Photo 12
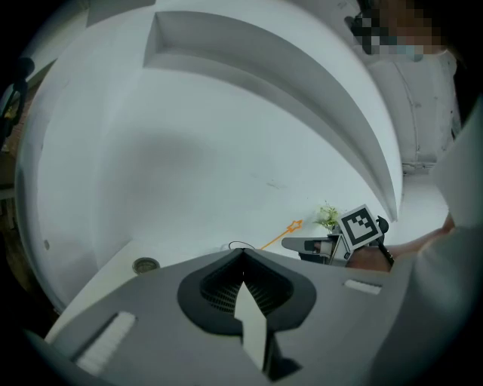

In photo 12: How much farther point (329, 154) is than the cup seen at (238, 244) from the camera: nine centimetres.
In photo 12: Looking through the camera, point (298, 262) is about seven centimetres away.
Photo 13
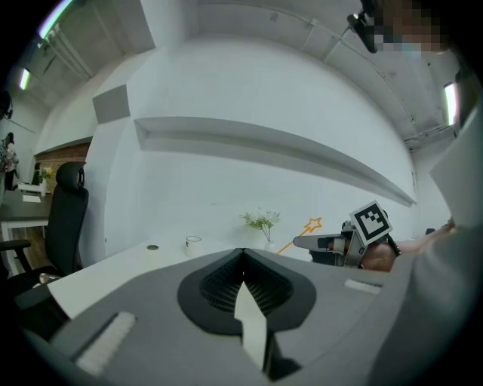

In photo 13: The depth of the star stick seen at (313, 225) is seventy centimetres.
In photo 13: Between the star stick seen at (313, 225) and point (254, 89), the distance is ninety-eight centimetres.
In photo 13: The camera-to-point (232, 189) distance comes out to sixty-five centimetres.
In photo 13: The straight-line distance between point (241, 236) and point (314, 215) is fifty-three centimetres.
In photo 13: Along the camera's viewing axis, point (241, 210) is sixty-five centimetres out.
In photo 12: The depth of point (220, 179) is thirty-one centimetres.
